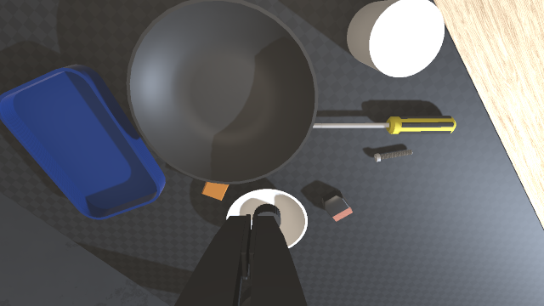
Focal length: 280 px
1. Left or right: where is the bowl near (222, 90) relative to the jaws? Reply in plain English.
Measured against the claw, the bowl near (222, 90) lies left.
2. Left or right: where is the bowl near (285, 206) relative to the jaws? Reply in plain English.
Measured against the claw, the bowl near (285, 206) lies right.
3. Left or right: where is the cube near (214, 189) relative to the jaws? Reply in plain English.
Measured against the claw, the cube near (214, 189) lies left.
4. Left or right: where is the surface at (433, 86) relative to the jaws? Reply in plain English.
Measured against the claw, the surface at (433, 86) lies right.
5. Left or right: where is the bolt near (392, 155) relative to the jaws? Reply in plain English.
Measured against the claw, the bolt near (392, 155) lies right.
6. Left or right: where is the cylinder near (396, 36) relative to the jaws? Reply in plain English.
Measured against the claw, the cylinder near (396, 36) lies right.
